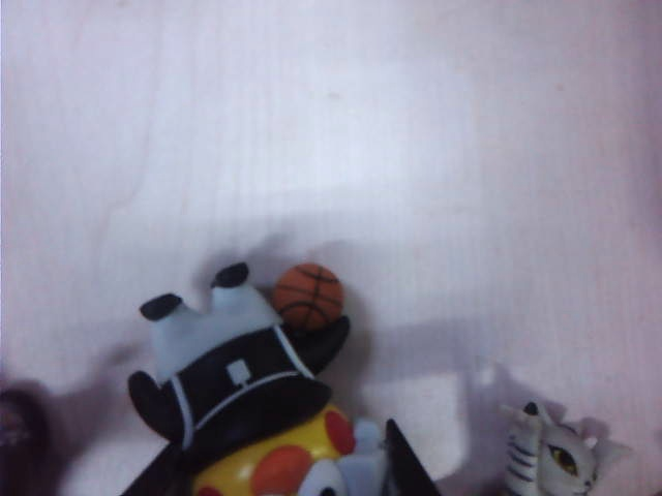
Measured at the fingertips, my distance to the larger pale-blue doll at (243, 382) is 0.020 m.
